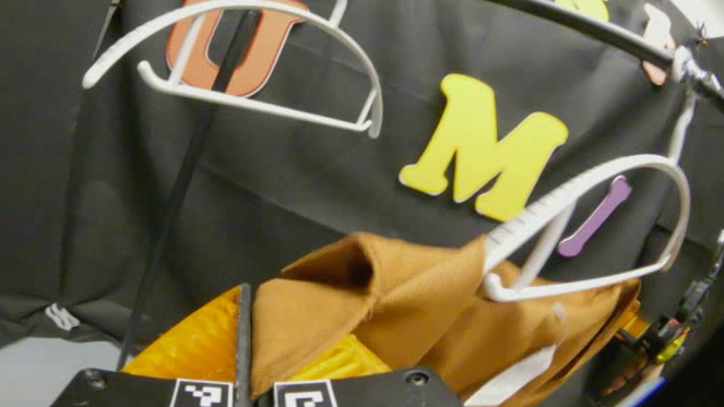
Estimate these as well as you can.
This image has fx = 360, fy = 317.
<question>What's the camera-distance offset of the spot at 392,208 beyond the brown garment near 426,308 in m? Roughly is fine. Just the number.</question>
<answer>0.61</answer>
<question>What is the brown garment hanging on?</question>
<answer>The brown garment is on a white hanger.</answer>
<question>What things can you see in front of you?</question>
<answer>I can see two white hangers, a brown garment, colourful letters, a dark cloth backdrop, dark poles and my gripper.</answer>
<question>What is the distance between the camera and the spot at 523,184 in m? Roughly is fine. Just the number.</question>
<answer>0.73</answer>
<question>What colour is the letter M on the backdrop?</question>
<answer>Yellow.</answer>
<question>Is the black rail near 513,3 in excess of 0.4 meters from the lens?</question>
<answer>No.</answer>
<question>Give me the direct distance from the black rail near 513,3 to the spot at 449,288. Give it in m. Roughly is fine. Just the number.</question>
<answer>0.22</answer>
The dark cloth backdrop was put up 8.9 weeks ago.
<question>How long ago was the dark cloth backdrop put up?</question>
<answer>The dark cloth backdrop was put up 8.9 weeks ago.</answer>
